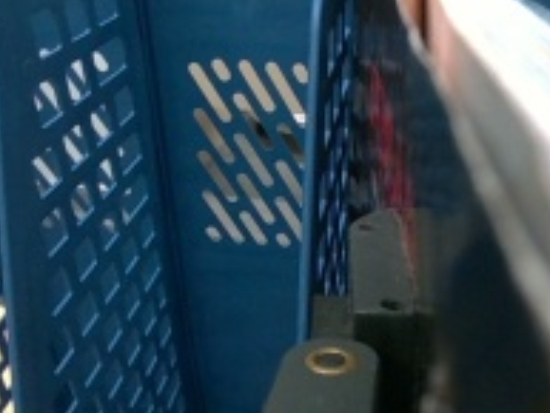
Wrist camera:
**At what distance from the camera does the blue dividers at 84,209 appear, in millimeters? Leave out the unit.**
222

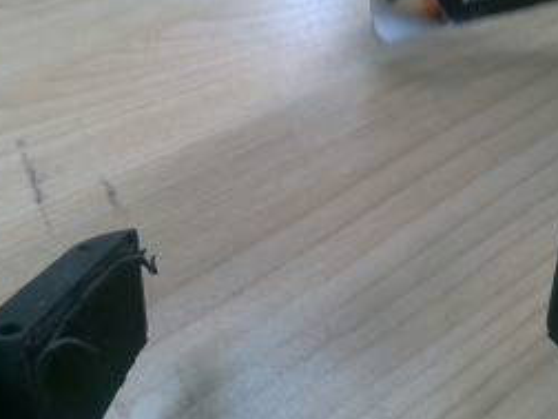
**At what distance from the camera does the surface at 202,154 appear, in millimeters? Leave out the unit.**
165

